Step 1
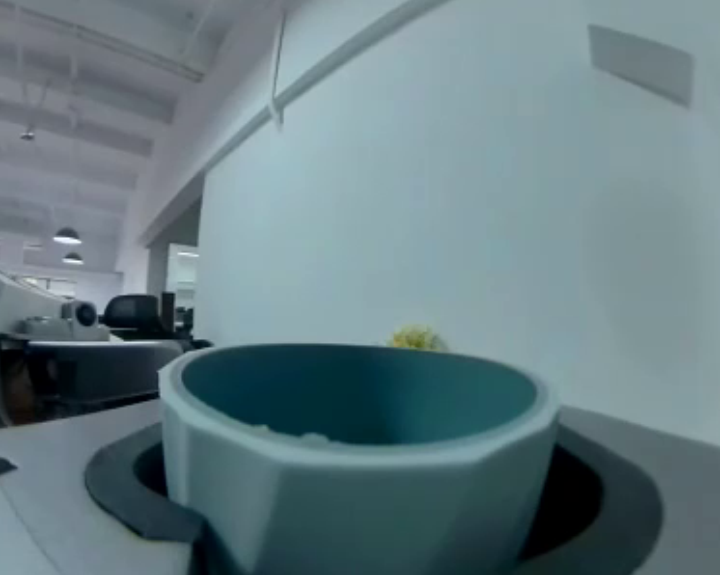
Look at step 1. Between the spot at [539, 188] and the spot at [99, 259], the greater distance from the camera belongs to the spot at [99, 259].
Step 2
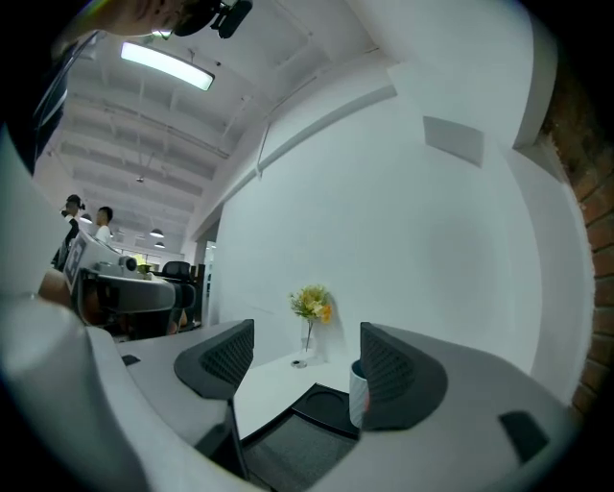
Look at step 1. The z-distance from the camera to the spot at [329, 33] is 37.8 in.
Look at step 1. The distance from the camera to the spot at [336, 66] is 39.3 in.
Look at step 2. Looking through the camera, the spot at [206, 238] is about 167.5 in away.
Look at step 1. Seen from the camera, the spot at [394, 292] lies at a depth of 31.3 in.
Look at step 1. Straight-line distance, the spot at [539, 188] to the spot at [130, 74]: 163.2 in.
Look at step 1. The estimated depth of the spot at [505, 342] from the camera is 23.6 in.
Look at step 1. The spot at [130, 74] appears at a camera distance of 89.9 in.
